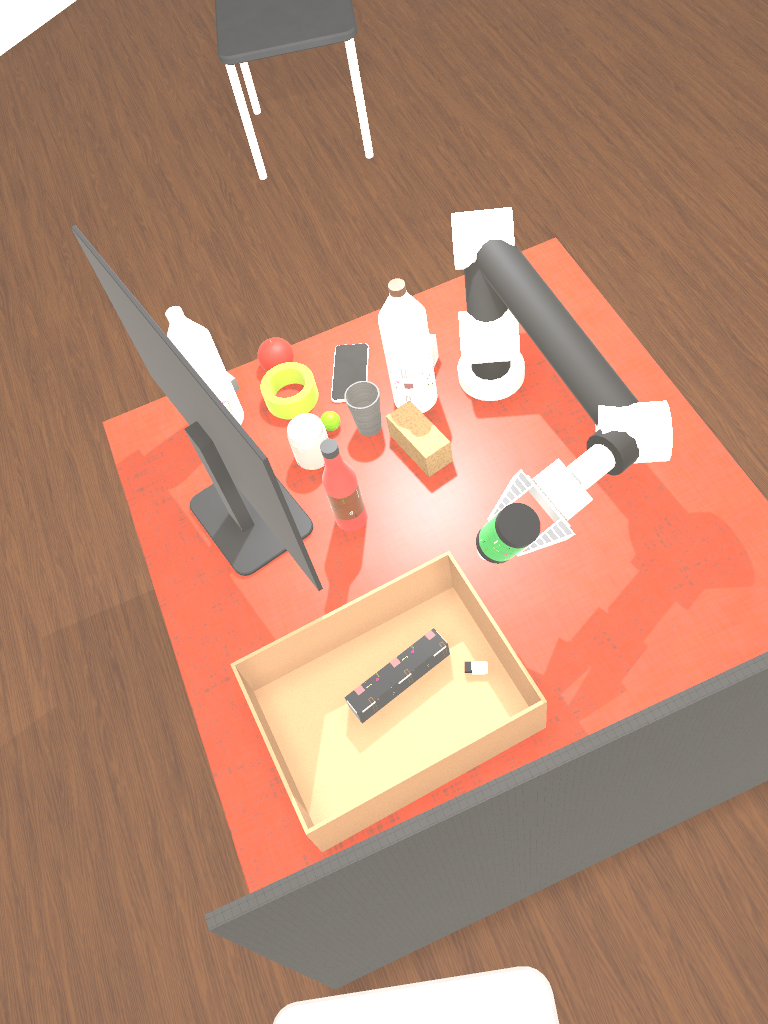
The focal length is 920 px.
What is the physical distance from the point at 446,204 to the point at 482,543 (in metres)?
1.936

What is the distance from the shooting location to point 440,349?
1913 millimetres

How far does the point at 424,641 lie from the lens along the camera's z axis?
59.90 inches

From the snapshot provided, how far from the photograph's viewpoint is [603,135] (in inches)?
122.14

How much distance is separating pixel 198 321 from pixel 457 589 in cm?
166.4

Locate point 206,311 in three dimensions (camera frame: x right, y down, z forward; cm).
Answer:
(-56.3, -63.6, 292.0)

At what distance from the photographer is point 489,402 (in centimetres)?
182.4

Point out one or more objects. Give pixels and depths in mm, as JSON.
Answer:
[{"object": "ball", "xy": [330, 420], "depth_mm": 1809}, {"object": "bottle", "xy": [508, 533], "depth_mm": 1340}]

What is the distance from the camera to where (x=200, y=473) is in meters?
1.829

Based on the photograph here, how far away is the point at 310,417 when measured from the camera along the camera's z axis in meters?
1.743

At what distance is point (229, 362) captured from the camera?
279.2cm

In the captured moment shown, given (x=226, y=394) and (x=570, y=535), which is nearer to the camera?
(x=570, y=535)

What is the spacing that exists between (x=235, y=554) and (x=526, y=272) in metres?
0.731

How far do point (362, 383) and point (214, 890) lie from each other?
3.725 feet

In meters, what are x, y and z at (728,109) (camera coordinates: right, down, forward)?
(1.155, -1.349, 3.085)

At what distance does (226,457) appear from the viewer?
1.493 meters

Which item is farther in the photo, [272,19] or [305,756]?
[272,19]

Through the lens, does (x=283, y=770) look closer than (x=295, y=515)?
Yes
